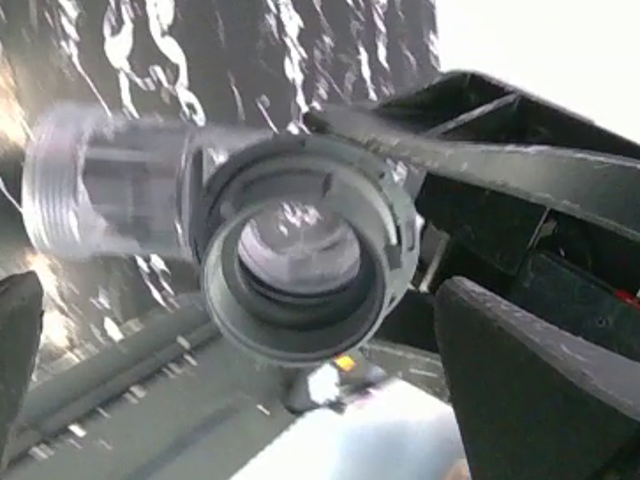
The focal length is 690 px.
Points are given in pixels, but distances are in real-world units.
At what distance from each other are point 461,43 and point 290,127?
0.31m

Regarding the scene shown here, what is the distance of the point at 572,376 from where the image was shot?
0.302ft

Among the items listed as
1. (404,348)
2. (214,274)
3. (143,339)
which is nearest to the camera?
(214,274)

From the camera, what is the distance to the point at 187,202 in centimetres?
21.1

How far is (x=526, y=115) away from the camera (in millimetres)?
240

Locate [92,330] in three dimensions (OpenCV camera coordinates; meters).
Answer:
(-0.144, 0.057, 0.425)

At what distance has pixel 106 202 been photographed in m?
0.21

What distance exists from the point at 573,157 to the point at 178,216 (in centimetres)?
12.0

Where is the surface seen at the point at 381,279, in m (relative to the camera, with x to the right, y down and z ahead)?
(0.016, 0.011, 0.193)

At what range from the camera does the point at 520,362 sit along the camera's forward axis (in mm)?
105

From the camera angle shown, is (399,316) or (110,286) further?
(110,286)

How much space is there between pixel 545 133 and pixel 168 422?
350mm

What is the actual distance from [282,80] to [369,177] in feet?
1.23

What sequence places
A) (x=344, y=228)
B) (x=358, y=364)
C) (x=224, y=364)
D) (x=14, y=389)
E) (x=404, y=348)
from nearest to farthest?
(x=14, y=389)
(x=344, y=228)
(x=404, y=348)
(x=224, y=364)
(x=358, y=364)

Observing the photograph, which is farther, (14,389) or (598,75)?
(598,75)

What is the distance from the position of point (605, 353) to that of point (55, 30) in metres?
0.36

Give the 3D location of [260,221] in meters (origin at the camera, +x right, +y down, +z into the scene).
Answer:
(-0.018, -0.006, 0.207)

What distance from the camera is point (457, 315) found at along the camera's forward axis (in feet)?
0.44

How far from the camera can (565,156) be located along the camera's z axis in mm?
209

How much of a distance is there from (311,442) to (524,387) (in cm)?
55.5

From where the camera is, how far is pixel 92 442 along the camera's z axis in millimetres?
434

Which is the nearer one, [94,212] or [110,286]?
[94,212]

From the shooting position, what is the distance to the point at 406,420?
784mm
